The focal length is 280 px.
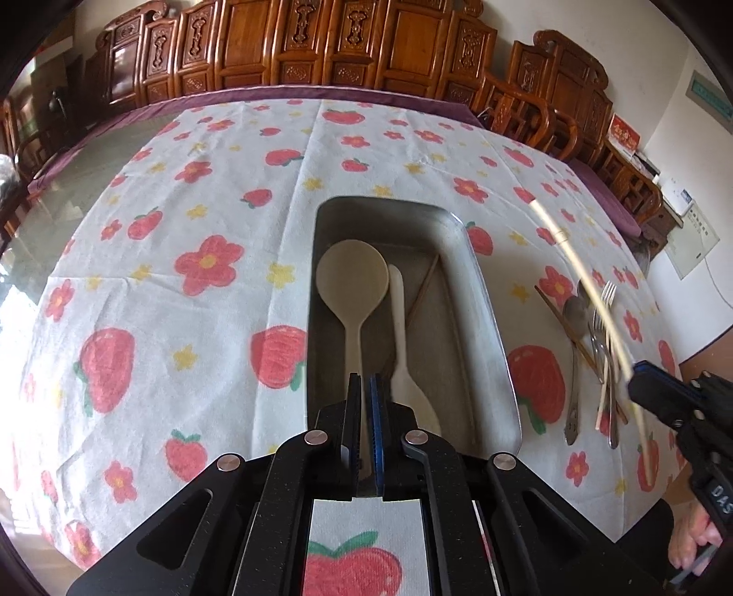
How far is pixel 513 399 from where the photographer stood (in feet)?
0.483

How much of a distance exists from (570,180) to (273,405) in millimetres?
770

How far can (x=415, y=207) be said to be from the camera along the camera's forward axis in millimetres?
227

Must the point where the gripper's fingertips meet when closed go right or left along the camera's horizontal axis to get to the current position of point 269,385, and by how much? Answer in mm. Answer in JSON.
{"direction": "left", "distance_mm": 67}

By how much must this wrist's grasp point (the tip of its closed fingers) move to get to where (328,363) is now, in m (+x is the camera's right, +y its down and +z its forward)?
(-0.026, 0.002, 0.069)

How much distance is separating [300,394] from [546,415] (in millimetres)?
210

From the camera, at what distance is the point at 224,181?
29.1 centimetres

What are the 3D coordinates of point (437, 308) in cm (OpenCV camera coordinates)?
(6.2, -0.3, 23.9)

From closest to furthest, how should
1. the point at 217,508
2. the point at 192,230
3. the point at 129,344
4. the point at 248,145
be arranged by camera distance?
1. the point at 217,508
2. the point at 129,344
3. the point at 192,230
4. the point at 248,145

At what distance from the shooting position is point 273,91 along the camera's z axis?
787 mm

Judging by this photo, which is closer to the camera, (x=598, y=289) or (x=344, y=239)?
(x=344, y=239)

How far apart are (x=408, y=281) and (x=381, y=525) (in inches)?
7.76

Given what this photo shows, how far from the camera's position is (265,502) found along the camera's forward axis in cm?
5.1

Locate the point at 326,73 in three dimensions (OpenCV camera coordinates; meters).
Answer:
(-0.163, -0.986, 0.845)

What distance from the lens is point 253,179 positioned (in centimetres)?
29.7

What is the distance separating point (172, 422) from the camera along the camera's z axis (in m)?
0.156

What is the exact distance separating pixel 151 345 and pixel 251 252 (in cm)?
12.3

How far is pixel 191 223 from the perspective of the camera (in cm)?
24.9

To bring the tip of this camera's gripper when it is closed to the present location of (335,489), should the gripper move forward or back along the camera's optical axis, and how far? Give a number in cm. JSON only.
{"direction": "back", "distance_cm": 6.5}

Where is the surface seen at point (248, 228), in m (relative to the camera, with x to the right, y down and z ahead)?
(-0.116, -0.084, 0.255)

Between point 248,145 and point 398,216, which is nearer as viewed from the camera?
point 398,216

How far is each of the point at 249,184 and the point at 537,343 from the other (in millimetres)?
362

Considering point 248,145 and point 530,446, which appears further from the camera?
point 248,145

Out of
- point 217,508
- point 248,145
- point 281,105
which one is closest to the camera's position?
point 217,508

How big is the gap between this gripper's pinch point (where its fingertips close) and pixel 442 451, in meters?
0.063

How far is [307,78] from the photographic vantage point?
861 millimetres

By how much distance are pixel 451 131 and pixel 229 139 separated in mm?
423
